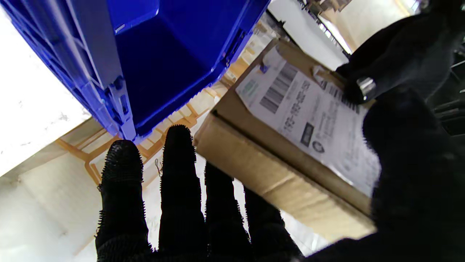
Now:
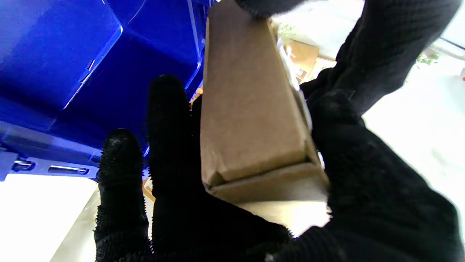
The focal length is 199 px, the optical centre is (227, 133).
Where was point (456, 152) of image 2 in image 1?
hidden
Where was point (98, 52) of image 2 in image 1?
[130, 20]
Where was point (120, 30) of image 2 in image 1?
[156, 12]
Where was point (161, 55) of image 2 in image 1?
[183, 48]
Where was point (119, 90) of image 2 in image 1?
[136, 60]
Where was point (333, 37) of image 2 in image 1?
hidden
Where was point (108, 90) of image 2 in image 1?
[126, 56]
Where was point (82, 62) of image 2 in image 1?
[115, 22]
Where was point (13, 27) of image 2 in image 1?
out of view
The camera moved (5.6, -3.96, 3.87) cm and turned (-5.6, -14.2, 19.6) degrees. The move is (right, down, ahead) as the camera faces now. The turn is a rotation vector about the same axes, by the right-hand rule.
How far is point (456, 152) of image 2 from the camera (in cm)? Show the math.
In image 1: hidden, so can't triangulate
Estimated depth: about 64.5 cm
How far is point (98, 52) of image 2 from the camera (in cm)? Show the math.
In image 1: (130, 20)
Lens distortion: small
With the camera's turn undone = (130, 20) rotated by (5.6, 14.2, -19.6) degrees = (149, 37)
Shift in x = 149 - 98 = 51 px
Pixels from centre = 149 - 227 = -78 px
Depth = (focal length * move right - pixels from centre * move ahead) / shift = (199 * 5.6 - (-78) * 3.87) / 51 = (1114.4 - (-301.86)) / 51 = 1416.26 / 51 = 27.8 cm
